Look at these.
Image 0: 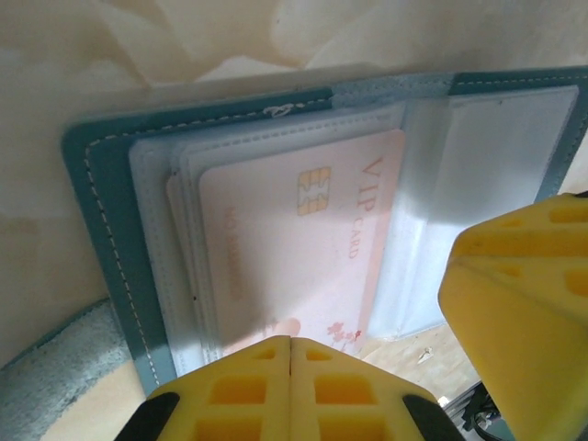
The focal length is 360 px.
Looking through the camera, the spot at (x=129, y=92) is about 2.6 in away.
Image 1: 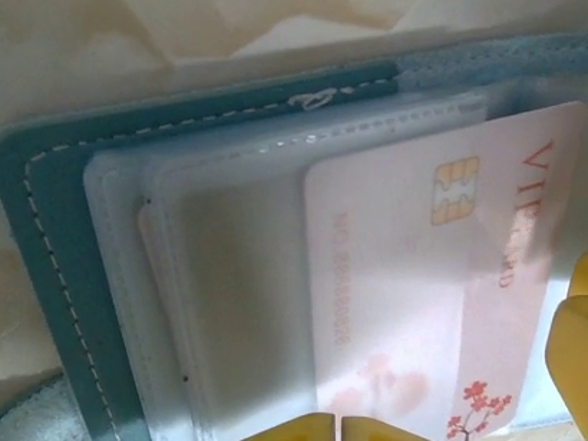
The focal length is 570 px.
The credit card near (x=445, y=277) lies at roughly 4.1 in from the camera.
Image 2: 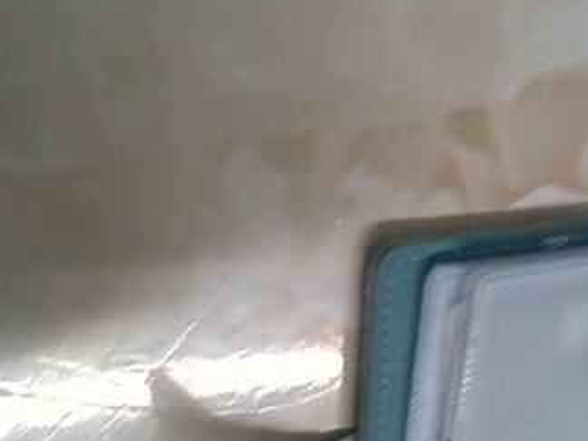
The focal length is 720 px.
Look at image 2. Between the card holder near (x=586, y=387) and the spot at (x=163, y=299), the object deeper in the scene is the card holder near (x=586, y=387).
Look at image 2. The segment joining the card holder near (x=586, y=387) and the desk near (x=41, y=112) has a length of 5.0 in.
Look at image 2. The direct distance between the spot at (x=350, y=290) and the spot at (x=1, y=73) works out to 2.7 in.
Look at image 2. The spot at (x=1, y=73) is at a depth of 4.0 in.
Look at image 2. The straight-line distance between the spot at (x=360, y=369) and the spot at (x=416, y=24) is 2.6 in.
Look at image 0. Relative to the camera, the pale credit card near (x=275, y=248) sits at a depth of 3.4 in.
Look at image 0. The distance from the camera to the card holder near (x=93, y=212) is 2.7 in.
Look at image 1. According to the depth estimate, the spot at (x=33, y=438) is 3.5 in from the camera.
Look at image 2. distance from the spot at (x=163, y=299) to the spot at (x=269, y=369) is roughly 1.0 in
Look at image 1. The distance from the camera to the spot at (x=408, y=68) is 3.5 in.
